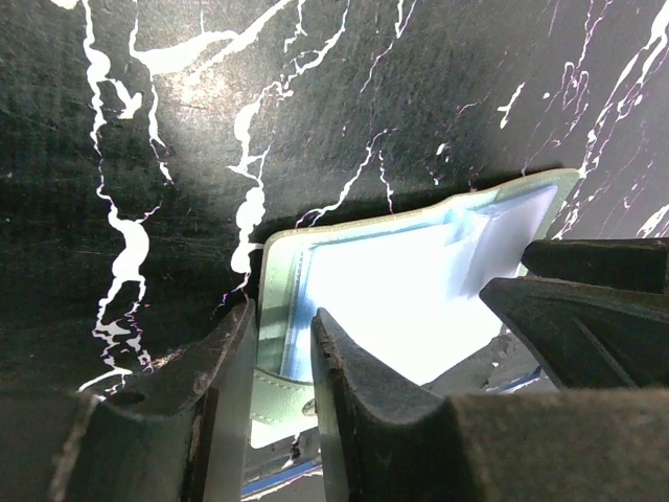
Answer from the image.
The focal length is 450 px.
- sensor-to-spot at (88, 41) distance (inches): 3.2
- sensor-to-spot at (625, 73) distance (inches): 7.8
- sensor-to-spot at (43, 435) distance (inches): 1.2
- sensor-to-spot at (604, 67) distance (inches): 7.3
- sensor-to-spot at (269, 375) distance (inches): 6.4
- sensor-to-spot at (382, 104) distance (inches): 5.2
